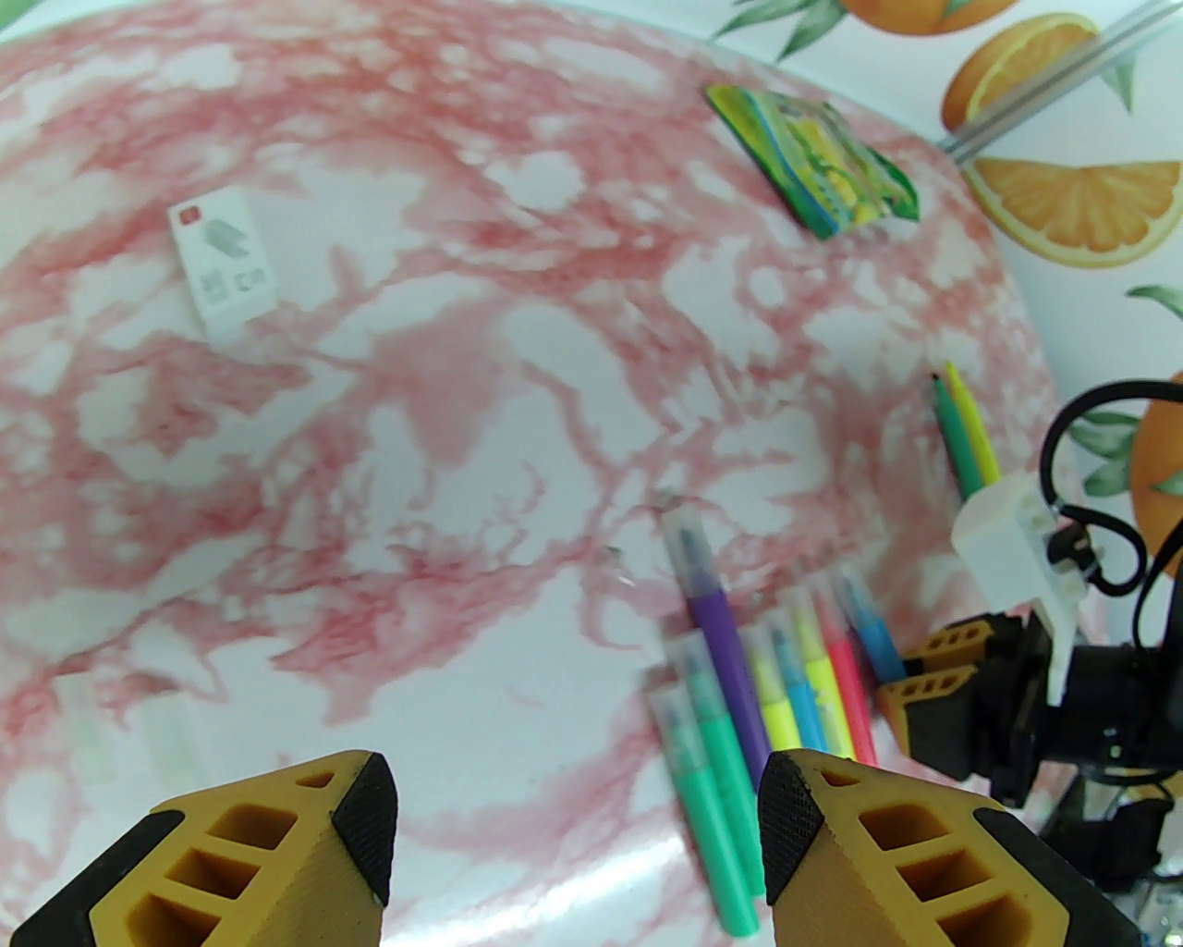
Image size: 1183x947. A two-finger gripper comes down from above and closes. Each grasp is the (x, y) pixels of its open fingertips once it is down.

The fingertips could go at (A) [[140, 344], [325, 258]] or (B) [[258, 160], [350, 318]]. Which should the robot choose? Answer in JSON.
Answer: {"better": "A", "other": "misses"}

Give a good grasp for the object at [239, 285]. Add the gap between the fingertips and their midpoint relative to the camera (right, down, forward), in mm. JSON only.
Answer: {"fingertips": [[159, 290], [281, 240]], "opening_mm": 52, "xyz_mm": [-131, -79, 194]}

